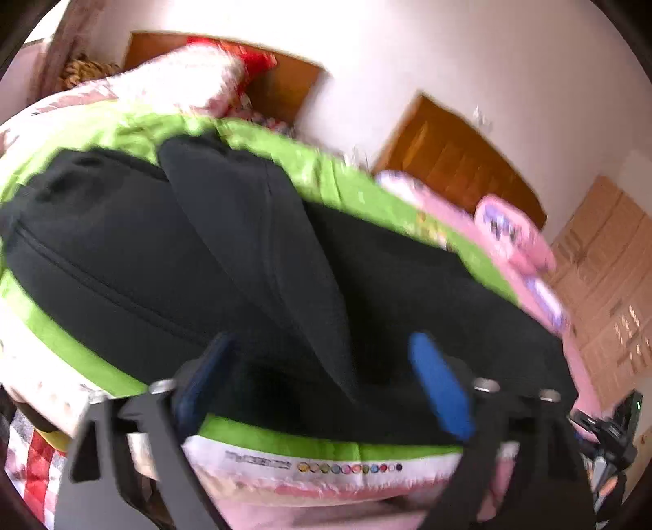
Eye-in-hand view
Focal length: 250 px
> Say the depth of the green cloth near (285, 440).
That's 0.10 metres.
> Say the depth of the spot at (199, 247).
That's 0.16 metres.
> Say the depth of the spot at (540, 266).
That's 1.35 metres.
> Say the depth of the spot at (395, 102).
That's 1.34 metres.
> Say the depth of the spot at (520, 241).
That's 1.23 metres.
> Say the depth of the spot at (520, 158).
That's 1.53 metres.
